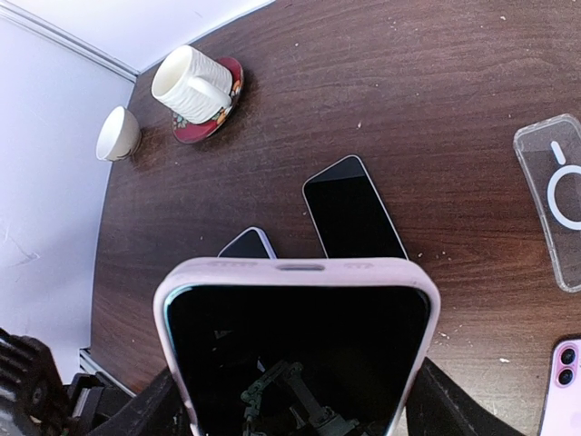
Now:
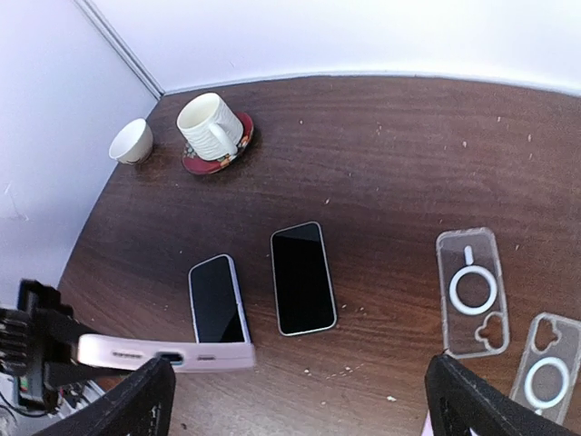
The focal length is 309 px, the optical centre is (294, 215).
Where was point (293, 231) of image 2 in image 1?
[328, 173]
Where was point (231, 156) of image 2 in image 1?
[227, 109]
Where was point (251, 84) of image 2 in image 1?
[227, 26]
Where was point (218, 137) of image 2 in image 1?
[204, 92]
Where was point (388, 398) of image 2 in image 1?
[500, 360]
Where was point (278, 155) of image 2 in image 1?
[281, 90]
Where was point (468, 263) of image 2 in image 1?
[561, 164]
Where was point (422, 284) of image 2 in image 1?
[511, 203]
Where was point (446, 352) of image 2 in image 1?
[560, 286]
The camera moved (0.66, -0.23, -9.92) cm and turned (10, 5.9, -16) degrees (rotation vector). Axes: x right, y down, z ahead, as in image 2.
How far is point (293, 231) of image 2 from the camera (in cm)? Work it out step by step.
Match in image 1: (328, 173)
Lens distortion: small
Without the rotation = (328, 173) rotated by (-10, -5.9, 16) degrees = (299, 233)
Shift in x = 299 - 293 = 6 px, too small to triangulate
Depth by eye ≈ 42.4 cm
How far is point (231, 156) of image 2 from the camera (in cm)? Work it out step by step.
Match in image 1: (227, 109)
Lens distortion: too large to triangulate
Depth by eye ≈ 53.8 cm
